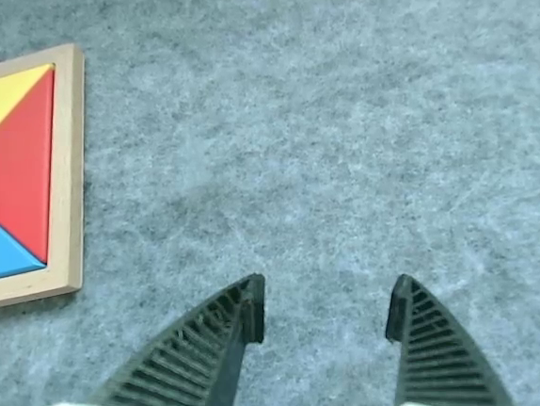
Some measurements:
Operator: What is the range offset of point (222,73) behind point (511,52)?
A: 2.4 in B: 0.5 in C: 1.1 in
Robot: C: 1.1 in
